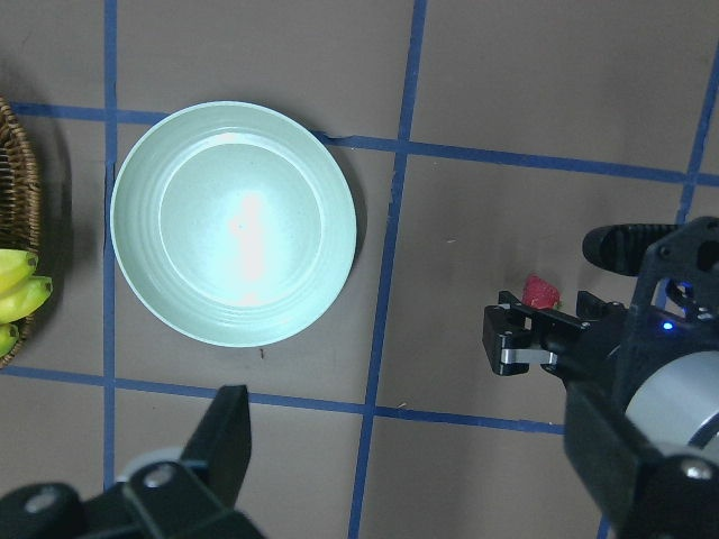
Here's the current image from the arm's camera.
Prompt: are your jaws left of the plate at pixel (233, 224)? Write 1 for yes and 0 for no.
Response: 0

Prompt: Are my jaws positioned on the right of the red strawberry at pixel (540, 294)? Write 1 for yes and 0 for no.
Response: 0

